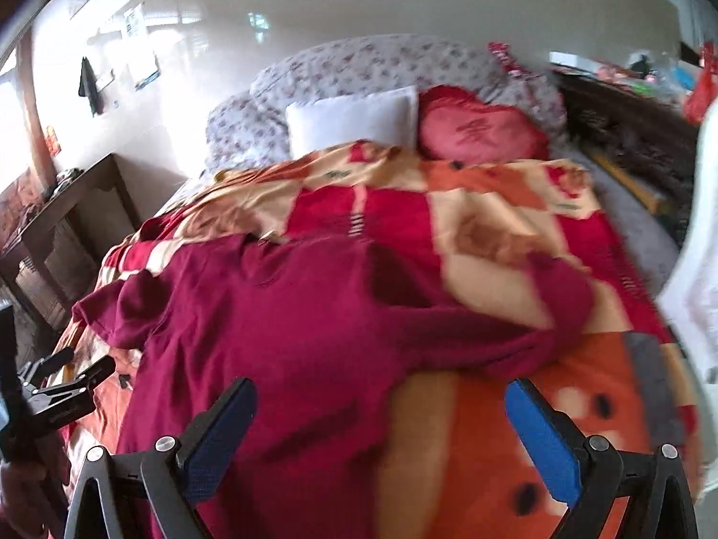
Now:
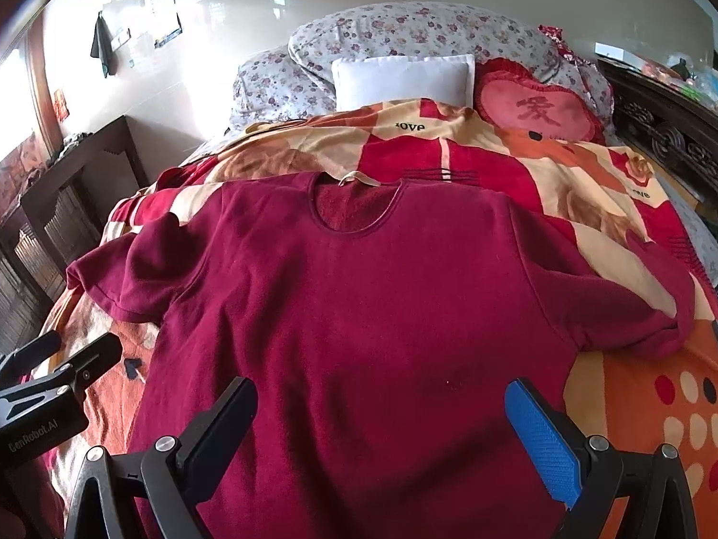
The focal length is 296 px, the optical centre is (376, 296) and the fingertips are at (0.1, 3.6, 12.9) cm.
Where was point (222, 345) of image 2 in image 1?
[179, 367]
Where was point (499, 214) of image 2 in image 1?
[358, 262]
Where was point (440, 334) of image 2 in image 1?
[304, 359]
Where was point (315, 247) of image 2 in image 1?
[237, 295]
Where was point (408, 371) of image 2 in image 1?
[284, 390]
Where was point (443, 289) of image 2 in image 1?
[309, 325]
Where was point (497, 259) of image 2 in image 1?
[350, 300]
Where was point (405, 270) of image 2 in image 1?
[288, 312]
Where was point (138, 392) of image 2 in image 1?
[127, 398]
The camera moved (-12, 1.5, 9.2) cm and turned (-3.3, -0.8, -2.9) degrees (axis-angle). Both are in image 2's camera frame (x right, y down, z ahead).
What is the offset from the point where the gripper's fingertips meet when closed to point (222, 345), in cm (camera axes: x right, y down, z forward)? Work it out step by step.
In image 1: (179, 367)
Lens distortion: too large to triangulate
Depth: about 21.9 cm
Right of the camera: about -12.7 cm
Down from the camera: about 4.0 cm
From the fingertips = (right, down, depth) - fingertips = (-12.7, 4.0, 21.9) - (0.1, 3.6, 12.9) = (-12.8, 0.4, 9.0) cm
Would the fingertips close on that exact spot? no
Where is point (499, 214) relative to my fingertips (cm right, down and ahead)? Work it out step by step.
In image 1: (358, 262)
Lens distortion: too large to triangulate
Depth: about 24.1 cm
Right of the camera: about 11.0 cm
Down from the camera: about -7.4 cm
From the fingertips = (right, down, depth) - fingertips = (11.0, -7.4, 24.1) - (0.1, 3.6, 12.9) = (10.9, -11.0, 11.2) cm
Would the fingertips close on that exact spot? no
